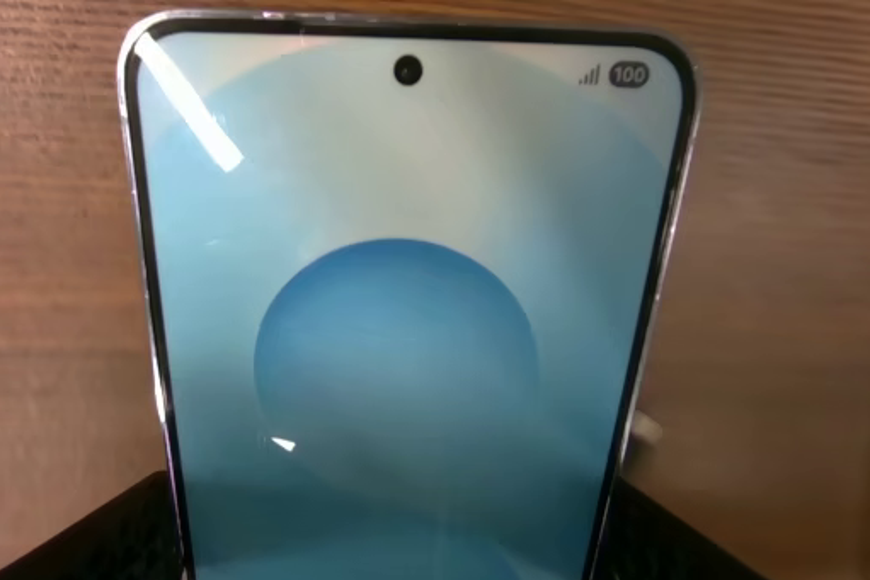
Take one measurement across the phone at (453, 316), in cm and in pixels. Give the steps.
Actual span ~ 7.2 cm
Endpoints: (148, 309), (648, 321)
Span in pixels = sqrt((648 - 148)**2 + (321 - 309)**2) = 500 px
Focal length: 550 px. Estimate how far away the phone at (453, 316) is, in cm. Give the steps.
Depth = focal length * actual span / span in pixels = 550 * 7.2 / 500 = 7.9 cm
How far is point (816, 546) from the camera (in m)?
0.183
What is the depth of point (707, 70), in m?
0.121
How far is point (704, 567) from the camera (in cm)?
6.3
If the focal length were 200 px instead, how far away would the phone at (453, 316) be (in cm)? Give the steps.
Depth = focal length * actual span / span in pixels = 200 * 7.2 / 500 = 2.9 cm
